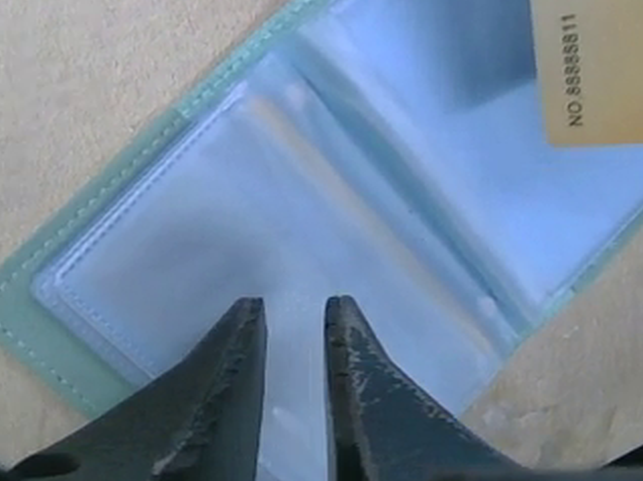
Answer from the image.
In camera coordinates, the spot at pixel [421, 451] has a depth of 3.1 inches.
The range from the camera to the spot at pixel [213, 132] is 6.7 inches.
From the lens, the spot at pixel [57, 455] is about 3.0 inches away.
The depth of the spot at pixel [182, 306] is 6.9 inches.
Along the camera's viewing axis, the spot at pixel [577, 182] is 7.7 inches out.
The spot at pixel [213, 237] has a depth from the camera of 6.8 inches.
